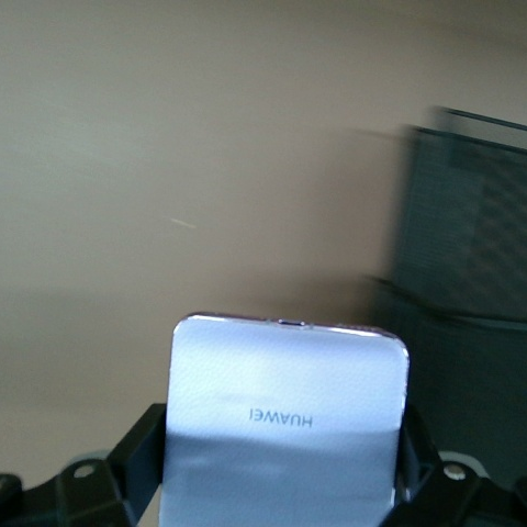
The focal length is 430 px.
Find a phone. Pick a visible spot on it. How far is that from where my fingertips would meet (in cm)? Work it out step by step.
Where the fingertips would meet: at (286, 419), depth ~ 16.4 cm
Phone: at (283, 419), depth ~ 13.1 cm
Ahead = object depth - fingertip depth = 13.1 - 16.4 = -3.3 cm
Right of the fingertips ~ 0.1 cm
Down from the fingertips ~ -1.2 cm
Total distance = sqrt(ahead**2 + right**2 + down**2) = sqrt((-3.3)**2 + 0.1**2 + (-1.2)**2) = 3.5 cm
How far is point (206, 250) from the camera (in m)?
0.35
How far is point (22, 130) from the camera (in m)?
0.32
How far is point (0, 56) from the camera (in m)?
0.31
